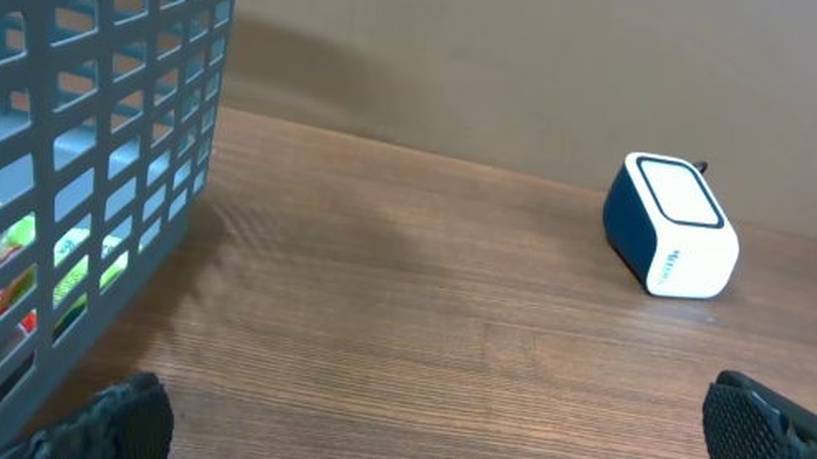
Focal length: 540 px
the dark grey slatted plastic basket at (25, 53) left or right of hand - left
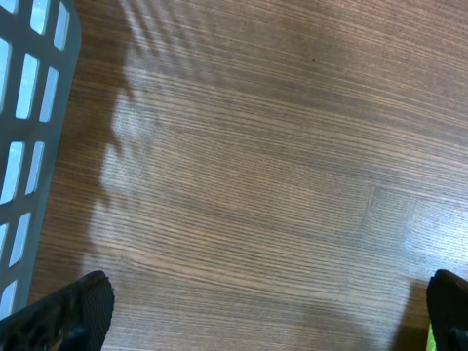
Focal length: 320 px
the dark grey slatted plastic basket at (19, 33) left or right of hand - left
